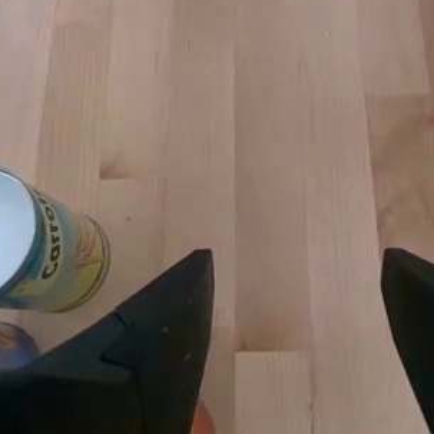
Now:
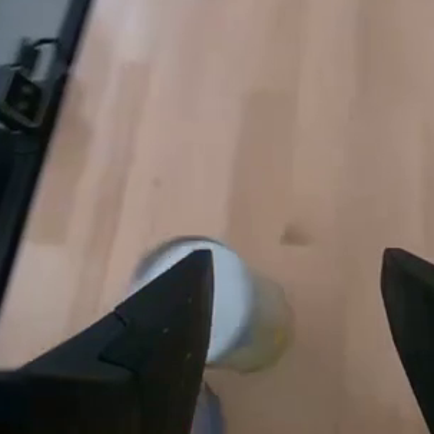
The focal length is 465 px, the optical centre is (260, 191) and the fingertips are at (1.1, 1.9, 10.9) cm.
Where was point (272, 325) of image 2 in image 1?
[89, 260]
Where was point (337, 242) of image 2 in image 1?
[155, 174]
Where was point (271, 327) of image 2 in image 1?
[88, 261]
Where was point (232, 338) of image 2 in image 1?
[21, 268]
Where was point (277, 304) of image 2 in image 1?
[87, 236]
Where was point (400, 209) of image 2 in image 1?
[214, 141]
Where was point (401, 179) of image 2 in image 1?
[215, 111]
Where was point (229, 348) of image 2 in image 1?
[17, 278]
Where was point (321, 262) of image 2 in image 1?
[139, 194]
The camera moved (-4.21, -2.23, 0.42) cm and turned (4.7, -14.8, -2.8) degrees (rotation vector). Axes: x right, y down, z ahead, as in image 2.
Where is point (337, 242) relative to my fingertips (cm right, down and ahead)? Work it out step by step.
Same point in image 1: (155, 174)
Lens distortion: small
Without the rotation = (155, 174) rotated by (-4.7, 14.8, 2.8) degrees = (277, 210)
Shift in x = 277 − 337 = -60 px
Pixels from centre = 277 − 260 = 17 px
Depth = (focal length × move right − pixels from centre × move ahead) ÷ shift = (465 × (-4.21) − 17 × 0.42) ÷ (-60) = (-1957.65 − 7.14) ÷ (-60) = -1964.79 ÷ (-60) = 32.7 cm
Right of the camera = (x − centre x) × depth ÷ focal length = (337 − 260) × 32.7 ÷ 465 = 5.4 cm
Down from the camera = (y − centre y) × depth ÷ focal length = (242 − 191) × 32.7 ÷ 465 = 3.6 cm
From the fingertips = (right, down, depth) − fingertips = (5.4, 3.6, 32.7) − (1.1, 1.9, 10.9) = (4.3, 1.7, 21.8) cm
Between the fingers? no
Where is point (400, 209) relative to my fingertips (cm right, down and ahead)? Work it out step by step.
Same point in image 1: (214, 141)
Lens distortion: small
Without the rotation = (214, 141) rotated by (-4.7, 14.8, 2.8) degrees = (336, 180)
Shift in x = 336 − 400 = -64 px
Pixels from centre = 336 − 260 = 76 px
Depth = (focal length × move right − pixels from centre × move ahead) ÷ shift = (465 × (-4.21) − 76 × 0.42) ÷ (-64) = (-1957.65 − 31.92) ÷ (-64) = -1989.57 ÷ (-64) = 31.1 cm
Right of the camera = (x − centre x) × depth ÷ focal length = (400 − 260) × 31.1 ÷ 465 = 9.4 cm
Down from the camera = (y − centre y) × depth ÷ focal length = (209 − 191) × 31.1 ÷ 465 = 1.2 cm
From the fingertips = (right, down, depth) − fingertips = (9.4, 1.2, 31.1) − (1.1, 1.9, 10.9) = (8.3, -0.7, 20.2) cm
Between the fingers? no
